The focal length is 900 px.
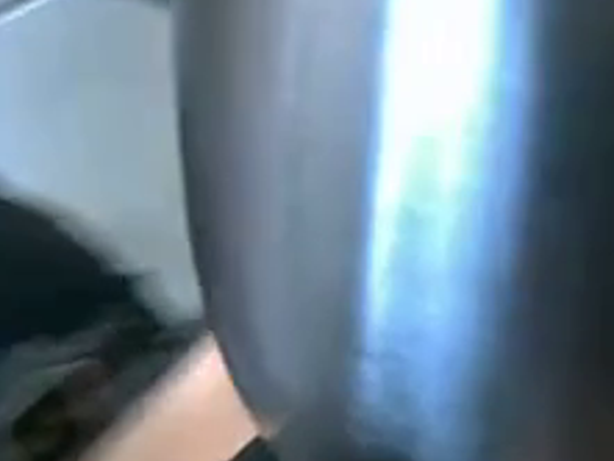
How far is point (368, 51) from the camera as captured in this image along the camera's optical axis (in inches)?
2.02

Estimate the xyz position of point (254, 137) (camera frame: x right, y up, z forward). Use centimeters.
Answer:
(-0.3, 0.6, 5.8)

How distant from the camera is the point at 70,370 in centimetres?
36.3

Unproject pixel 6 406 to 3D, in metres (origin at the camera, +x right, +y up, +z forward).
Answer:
(-0.104, -0.063, 0.339)

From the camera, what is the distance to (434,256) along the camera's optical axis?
0.053 meters

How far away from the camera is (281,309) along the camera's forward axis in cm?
6.1

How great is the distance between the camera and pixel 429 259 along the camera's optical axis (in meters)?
0.053

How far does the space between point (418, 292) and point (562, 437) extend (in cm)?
1.3

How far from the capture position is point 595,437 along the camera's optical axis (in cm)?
5.3

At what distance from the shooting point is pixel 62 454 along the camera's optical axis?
14.08 inches

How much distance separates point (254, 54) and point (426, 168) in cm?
1.3

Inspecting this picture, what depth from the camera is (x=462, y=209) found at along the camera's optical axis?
5.1cm

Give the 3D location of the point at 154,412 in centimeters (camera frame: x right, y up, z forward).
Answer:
(-6.3, -7.7, 39.4)

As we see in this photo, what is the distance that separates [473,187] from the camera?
5.1cm

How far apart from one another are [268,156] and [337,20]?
0.010m
